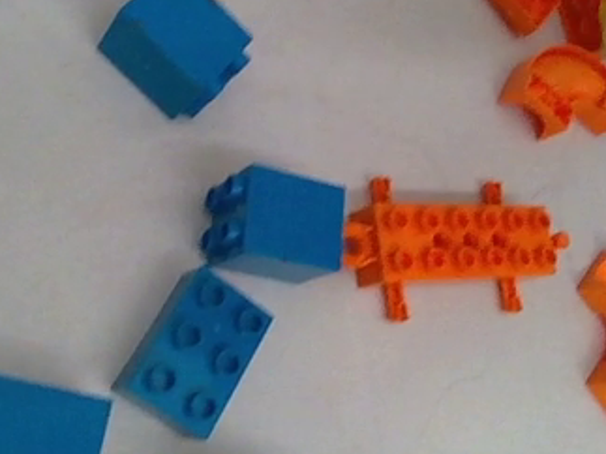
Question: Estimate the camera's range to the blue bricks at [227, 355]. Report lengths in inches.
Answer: Roughly 9.6 in

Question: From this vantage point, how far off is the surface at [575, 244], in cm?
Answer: Roughly 37.0 cm

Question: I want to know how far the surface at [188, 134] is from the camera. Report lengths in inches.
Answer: Roughly 10.9 in

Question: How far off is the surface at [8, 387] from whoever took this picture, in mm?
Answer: Roughly 197 mm

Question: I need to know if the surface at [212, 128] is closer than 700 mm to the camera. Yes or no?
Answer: Yes

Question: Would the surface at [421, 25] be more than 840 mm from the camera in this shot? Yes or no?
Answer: No

